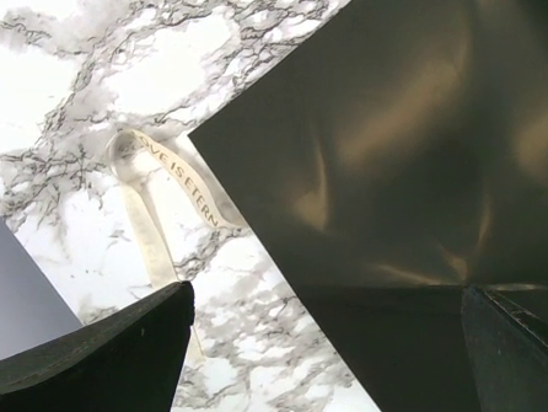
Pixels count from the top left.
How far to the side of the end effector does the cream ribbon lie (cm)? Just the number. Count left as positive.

+15

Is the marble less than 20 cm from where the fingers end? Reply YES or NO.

NO.

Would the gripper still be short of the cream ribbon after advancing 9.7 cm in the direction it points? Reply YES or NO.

YES.

